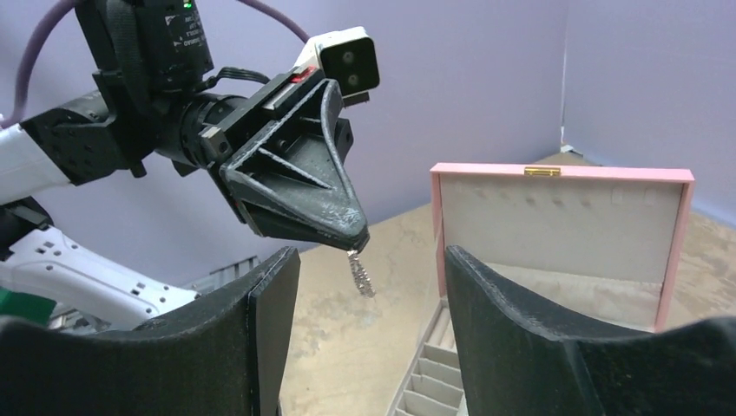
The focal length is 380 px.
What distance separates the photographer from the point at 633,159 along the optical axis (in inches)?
28.38

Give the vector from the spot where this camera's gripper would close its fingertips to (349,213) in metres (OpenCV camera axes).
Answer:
(-0.012, -0.015, 0.044)

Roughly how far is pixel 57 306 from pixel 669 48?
1199 millimetres

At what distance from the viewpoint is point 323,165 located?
0.219m

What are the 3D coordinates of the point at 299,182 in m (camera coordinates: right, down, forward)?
(-0.042, -0.018, 0.213)

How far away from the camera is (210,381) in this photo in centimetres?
7.0

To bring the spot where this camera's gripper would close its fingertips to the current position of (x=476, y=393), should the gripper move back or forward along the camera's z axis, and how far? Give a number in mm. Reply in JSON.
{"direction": "back", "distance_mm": 45}

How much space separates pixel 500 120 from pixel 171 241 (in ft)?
2.307

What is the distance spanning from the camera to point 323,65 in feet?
0.900

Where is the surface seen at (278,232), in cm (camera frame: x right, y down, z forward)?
(-5.8, 1.1, 22.7)

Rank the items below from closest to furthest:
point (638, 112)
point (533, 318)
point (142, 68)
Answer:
1. point (533, 318)
2. point (142, 68)
3. point (638, 112)

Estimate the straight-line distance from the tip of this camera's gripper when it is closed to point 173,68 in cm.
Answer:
19.2

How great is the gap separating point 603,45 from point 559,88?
0.434 ft

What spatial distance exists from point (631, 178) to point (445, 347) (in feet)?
0.819

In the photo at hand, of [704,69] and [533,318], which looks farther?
[704,69]

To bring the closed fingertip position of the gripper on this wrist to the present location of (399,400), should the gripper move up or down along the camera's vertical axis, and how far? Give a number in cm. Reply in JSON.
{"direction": "down", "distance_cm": 17.4}

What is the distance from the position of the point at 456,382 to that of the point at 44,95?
691 millimetres

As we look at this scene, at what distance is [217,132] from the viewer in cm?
20.1

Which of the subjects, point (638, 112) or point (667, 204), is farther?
point (638, 112)

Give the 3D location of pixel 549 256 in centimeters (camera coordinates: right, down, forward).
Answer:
(18.7, 4.5, 40.3)

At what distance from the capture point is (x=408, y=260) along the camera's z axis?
2.188 ft

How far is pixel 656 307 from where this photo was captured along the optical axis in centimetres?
36.7

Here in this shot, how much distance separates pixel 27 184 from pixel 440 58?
2.050 ft

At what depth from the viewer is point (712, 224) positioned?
1.892ft

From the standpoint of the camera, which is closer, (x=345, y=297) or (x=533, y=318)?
(x=533, y=318)

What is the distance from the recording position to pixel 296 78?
9.65 inches

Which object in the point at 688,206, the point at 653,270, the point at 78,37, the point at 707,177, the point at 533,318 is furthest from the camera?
the point at 707,177
